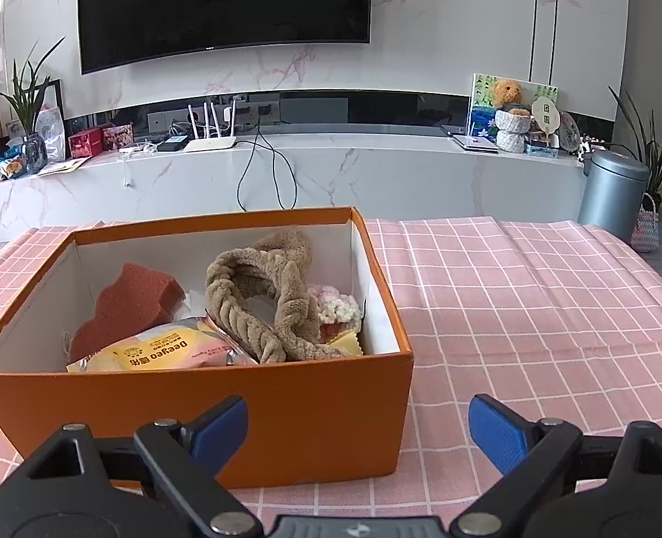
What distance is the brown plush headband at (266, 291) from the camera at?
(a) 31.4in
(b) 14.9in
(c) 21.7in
b
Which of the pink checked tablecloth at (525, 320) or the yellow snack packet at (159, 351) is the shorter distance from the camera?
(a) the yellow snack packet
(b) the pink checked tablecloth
a
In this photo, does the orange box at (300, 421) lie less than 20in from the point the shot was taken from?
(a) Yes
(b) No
a
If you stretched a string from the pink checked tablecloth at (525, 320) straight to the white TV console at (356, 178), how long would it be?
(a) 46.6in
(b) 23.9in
a
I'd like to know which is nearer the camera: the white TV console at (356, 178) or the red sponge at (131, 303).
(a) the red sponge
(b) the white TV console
a
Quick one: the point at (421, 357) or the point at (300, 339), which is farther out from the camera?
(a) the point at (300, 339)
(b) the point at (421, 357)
b
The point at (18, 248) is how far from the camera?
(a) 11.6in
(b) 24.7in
b
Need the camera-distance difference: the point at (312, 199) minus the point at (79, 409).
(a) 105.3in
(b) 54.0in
b
